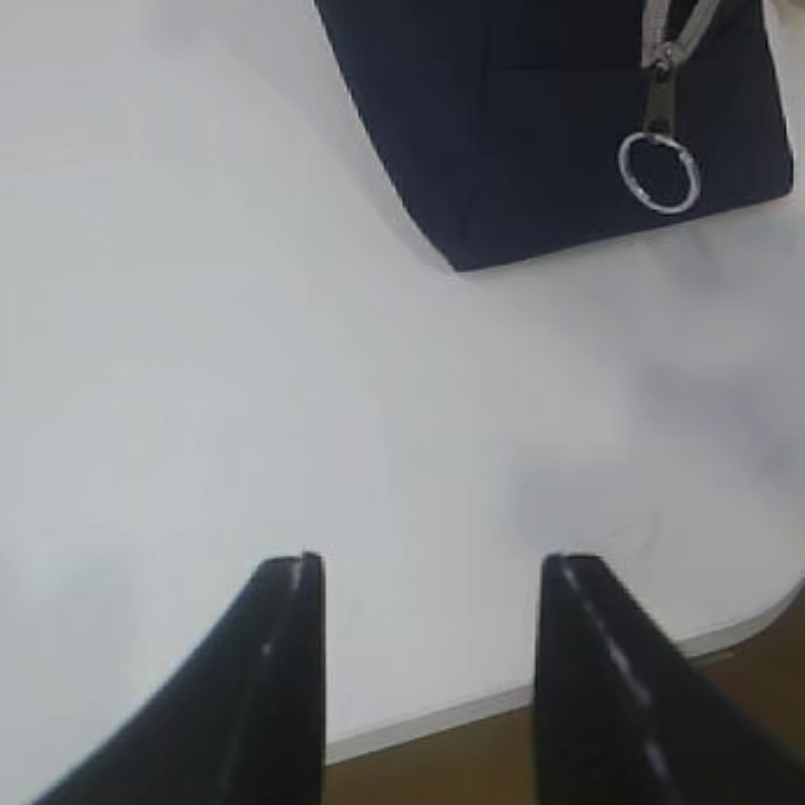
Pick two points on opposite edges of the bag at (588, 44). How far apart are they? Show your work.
Real span ≈ 16.3 cm
Edge pixels: (331, 44), (766, 44)
Apparent span = 766 − 331 = 435 px
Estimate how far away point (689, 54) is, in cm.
36.9
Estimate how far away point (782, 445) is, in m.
0.394
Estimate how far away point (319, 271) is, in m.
0.451
